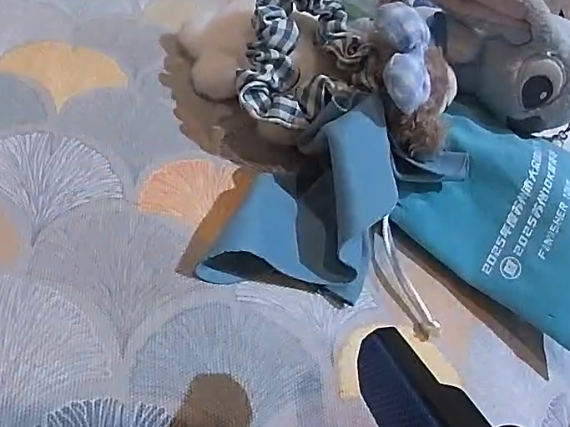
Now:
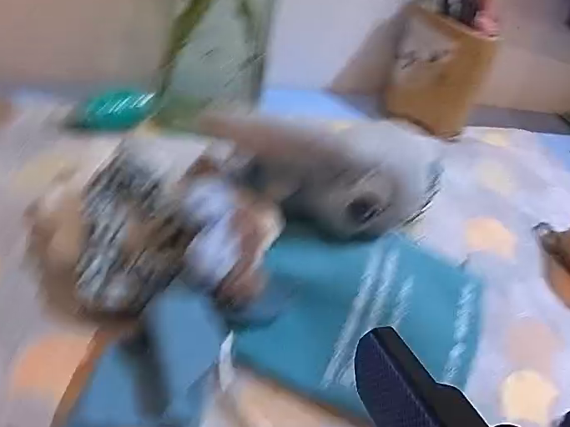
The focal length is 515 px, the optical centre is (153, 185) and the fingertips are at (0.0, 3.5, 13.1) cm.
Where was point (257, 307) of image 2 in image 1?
[435, 162]
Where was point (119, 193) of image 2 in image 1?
[294, 12]
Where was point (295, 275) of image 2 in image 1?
[466, 145]
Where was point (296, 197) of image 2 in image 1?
[472, 65]
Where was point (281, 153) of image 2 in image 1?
[478, 1]
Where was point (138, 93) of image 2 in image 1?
out of view
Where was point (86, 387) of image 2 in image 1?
[231, 220]
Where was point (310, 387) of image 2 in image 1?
[469, 274]
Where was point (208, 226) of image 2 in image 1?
[410, 48]
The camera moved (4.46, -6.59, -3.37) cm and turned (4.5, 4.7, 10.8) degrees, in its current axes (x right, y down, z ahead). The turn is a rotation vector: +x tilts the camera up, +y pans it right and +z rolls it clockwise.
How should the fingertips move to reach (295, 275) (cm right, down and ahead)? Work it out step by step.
Match in image 1: (466, 145)
Lens distortion: too large to triangulate
Estimated depth ~ 22.9 cm
Right of the camera ~ 6.6 cm
Down from the camera ~ 4.2 cm
Offset = (right, down, depth) - fingertips = (6.6, 4.2, 22.9) - (0.0, 3.5, 13.1) = (6.6, 0.7, 9.8) cm
If I closed now, would that point be between the fingertips? no
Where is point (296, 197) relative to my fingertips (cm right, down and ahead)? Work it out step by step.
Match in image 1: (472, 65)
Lens distortion: too large to triangulate
Estimated depth ~ 22.7 cm
Right of the camera ~ 6.5 cm
Down from the camera ~ 0.5 cm
Offset = (right, down, depth) - fingertips = (6.5, 0.5, 22.7) - (0.0, 3.5, 13.1) = (6.5, -3.0, 9.6) cm
If I closed now, would that point be between the fingertips? no
